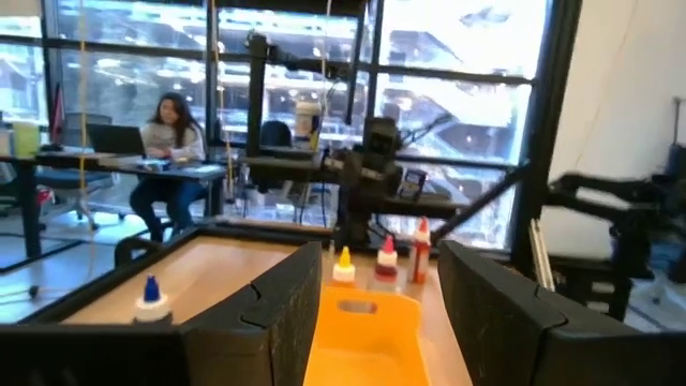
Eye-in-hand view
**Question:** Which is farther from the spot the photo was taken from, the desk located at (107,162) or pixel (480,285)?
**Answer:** the desk located at (107,162)

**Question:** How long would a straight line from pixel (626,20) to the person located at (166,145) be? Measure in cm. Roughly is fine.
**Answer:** 314 centimeters

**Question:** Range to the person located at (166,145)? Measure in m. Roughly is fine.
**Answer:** 2.20 meters

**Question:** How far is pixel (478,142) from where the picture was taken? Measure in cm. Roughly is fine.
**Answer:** 324 centimeters

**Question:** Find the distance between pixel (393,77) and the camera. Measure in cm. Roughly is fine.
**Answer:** 318 centimeters

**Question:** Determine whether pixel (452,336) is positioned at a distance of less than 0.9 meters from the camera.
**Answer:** yes

